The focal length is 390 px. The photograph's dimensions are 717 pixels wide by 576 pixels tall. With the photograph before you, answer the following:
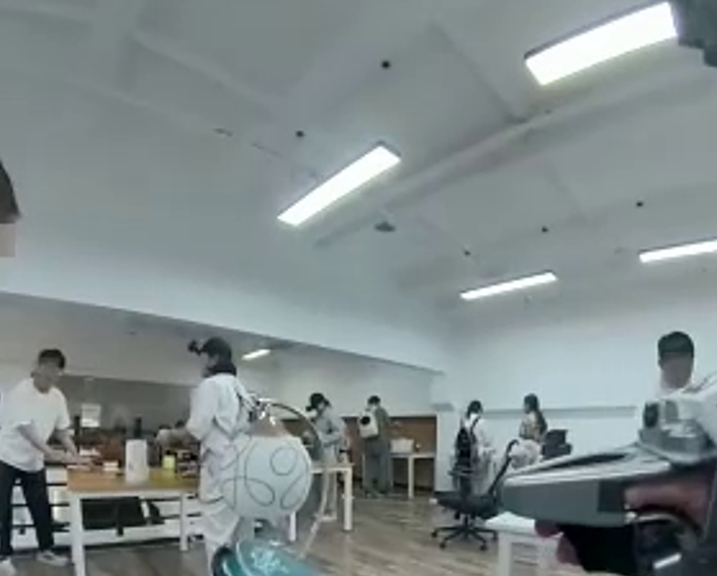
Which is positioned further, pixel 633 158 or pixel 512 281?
pixel 512 281

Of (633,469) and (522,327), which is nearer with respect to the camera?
(633,469)

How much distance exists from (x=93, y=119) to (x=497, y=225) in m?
4.13

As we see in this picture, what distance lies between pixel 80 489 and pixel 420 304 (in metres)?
5.21

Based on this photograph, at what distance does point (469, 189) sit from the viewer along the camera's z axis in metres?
3.97

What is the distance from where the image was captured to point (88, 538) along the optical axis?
2.64 m

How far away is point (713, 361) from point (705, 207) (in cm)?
192.0

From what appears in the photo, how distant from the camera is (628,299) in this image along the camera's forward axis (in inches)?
184.65

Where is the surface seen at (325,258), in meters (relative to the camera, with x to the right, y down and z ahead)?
(-0.427, -0.384, 5.139)

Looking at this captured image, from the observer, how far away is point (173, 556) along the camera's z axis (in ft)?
8.44

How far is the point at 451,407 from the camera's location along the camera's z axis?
607.1cm

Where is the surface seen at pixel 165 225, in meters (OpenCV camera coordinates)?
(-1.899, -0.693, 3.845)

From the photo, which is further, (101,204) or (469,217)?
(469,217)

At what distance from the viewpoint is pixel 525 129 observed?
302.9 cm

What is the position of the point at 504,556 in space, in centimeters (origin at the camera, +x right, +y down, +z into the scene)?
(59.1, 104.9, 121.9)

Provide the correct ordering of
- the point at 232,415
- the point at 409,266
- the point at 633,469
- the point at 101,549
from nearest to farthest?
the point at 633,469 → the point at 232,415 → the point at 101,549 → the point at 409,266

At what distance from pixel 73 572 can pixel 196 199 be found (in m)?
3.62

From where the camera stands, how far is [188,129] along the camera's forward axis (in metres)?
3.50

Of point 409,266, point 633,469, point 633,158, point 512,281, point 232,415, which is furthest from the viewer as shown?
point 409,266

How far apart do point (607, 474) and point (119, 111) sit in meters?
4.12

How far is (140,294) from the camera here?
348.9cm

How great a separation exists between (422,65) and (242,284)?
2710 millimetres

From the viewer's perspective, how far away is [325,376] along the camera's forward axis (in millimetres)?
6042
